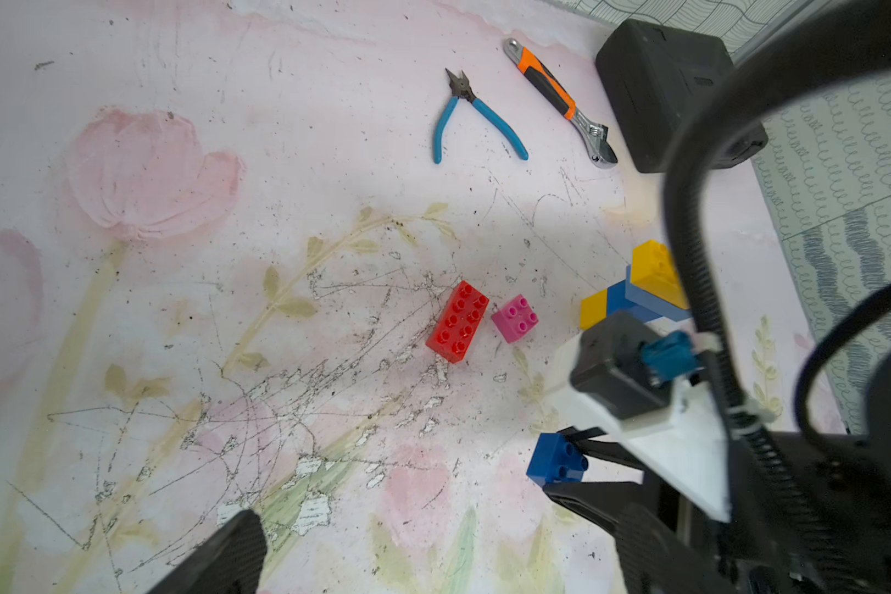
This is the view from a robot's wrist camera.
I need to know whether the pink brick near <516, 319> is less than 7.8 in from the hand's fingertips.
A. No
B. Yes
A
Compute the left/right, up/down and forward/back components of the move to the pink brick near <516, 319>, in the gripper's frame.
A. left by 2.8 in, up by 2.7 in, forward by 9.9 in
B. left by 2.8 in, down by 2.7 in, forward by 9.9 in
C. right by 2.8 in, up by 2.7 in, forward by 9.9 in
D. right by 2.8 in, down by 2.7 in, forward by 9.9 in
D
